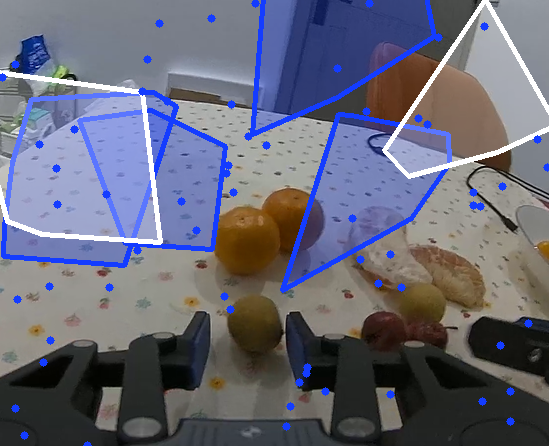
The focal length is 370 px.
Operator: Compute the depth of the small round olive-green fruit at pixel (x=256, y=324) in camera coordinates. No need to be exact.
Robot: 0.16 metres.
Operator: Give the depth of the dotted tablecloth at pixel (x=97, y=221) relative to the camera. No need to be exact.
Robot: 0.22 metres.
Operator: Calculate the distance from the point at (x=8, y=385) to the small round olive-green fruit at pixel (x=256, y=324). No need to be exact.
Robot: 0.11 metres.
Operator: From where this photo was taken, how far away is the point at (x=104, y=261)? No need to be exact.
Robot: 0.19 metres.
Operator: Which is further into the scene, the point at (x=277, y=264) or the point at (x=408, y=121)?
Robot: The point at (x=408, y=121).
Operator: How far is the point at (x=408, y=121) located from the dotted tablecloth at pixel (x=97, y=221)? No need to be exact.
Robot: 0.61 metres.
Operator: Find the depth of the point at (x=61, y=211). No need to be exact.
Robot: 0.22 metres.
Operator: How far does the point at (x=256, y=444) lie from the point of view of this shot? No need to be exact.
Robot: 0.05 metres.
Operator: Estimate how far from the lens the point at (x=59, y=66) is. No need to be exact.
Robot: 1.46 metres.
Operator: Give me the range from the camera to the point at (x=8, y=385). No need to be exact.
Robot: 0.06 metres.
